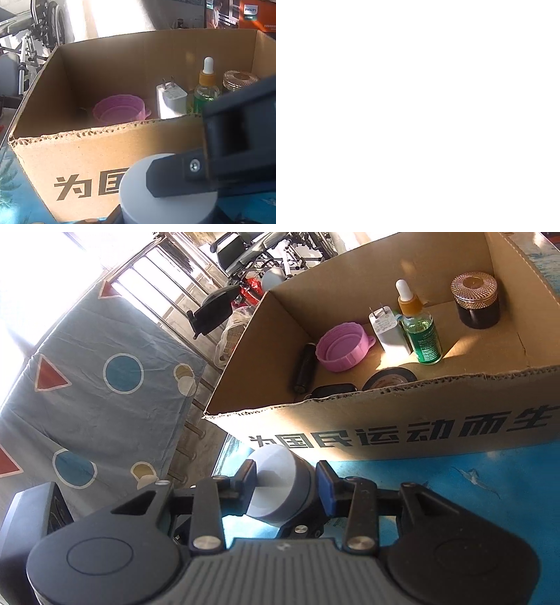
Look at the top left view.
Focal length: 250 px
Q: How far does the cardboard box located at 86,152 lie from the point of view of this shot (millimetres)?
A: 176
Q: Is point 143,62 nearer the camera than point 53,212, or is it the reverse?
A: point 53,212
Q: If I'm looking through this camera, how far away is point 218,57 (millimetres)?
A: 382
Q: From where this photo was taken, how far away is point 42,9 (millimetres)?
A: 1384
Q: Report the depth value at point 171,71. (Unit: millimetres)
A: 389
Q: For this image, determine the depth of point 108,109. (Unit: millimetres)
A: 374
